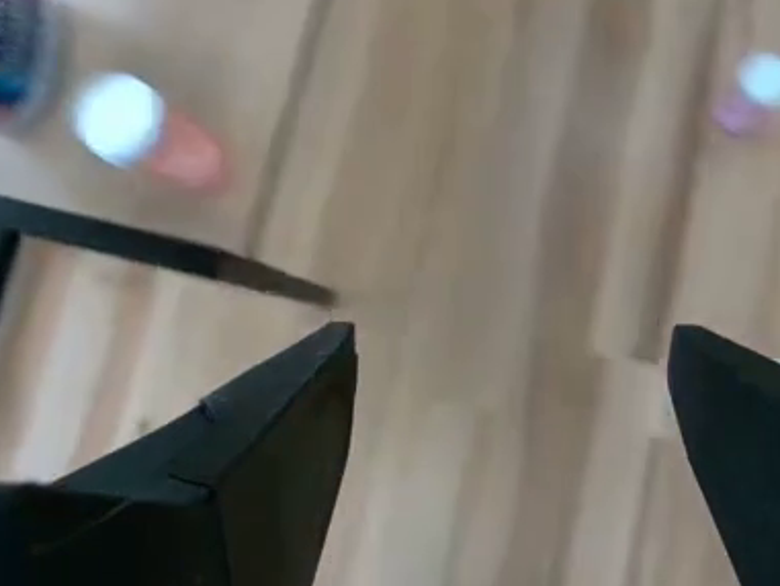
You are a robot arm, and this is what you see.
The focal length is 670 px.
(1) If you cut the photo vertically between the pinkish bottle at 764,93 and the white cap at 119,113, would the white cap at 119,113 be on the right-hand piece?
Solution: no
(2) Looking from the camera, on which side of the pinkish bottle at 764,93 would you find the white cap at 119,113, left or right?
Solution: left
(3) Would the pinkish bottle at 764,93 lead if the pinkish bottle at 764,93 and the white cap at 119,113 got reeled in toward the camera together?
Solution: no
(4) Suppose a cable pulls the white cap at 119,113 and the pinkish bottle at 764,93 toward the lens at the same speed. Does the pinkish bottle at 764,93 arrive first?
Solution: no
